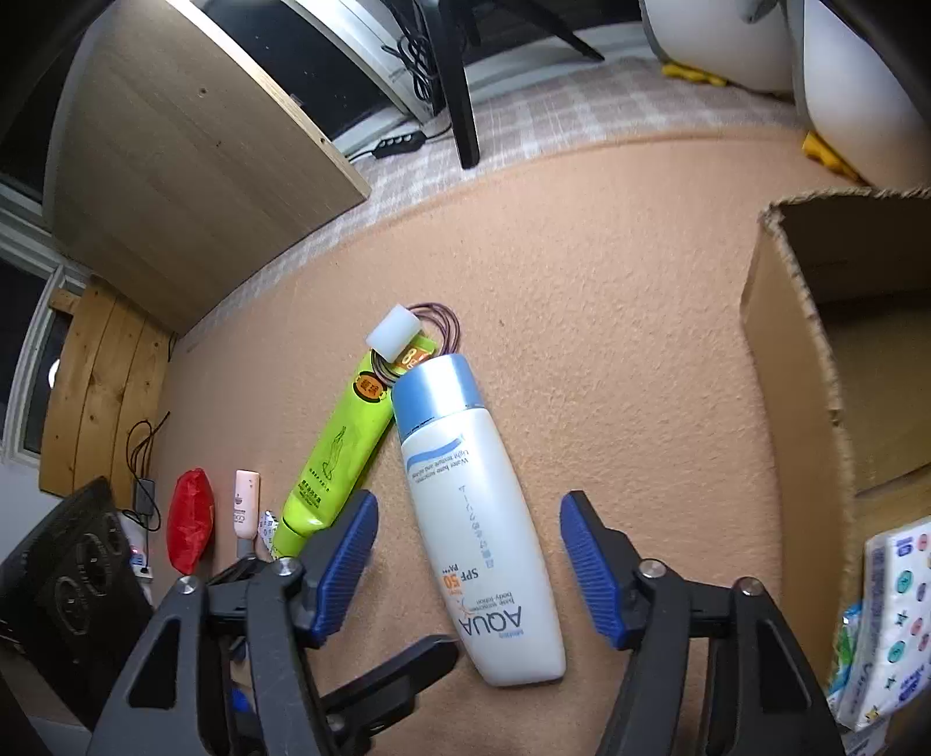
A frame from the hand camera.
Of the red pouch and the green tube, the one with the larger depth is the red pouch.
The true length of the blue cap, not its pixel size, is 3.8cm.
